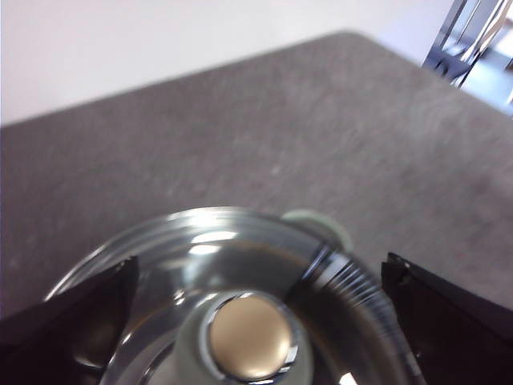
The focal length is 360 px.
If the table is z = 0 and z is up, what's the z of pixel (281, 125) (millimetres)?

It's 0 millimeters up.

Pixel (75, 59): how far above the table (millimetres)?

Its height is 71 millimeters.

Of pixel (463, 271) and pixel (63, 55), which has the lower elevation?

It's pixel (463, 271).

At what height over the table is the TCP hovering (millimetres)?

I'd estimate 250 millimeters.

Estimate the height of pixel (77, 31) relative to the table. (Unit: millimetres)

Its height is 111 millimeters.

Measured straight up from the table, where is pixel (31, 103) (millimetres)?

It's 19 millimeters up.

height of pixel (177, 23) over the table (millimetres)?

Its height is 96 millimeters.

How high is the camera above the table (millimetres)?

It's 364 millimeters up.

